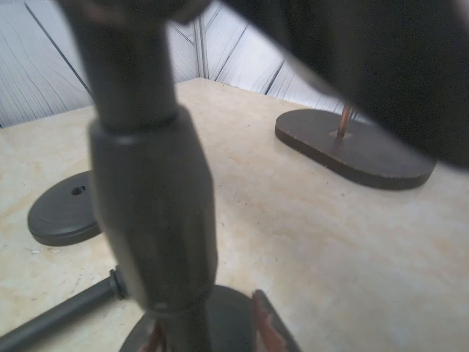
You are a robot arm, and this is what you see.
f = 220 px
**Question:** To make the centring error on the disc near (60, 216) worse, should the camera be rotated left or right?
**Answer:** right

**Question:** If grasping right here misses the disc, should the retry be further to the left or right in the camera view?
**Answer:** left

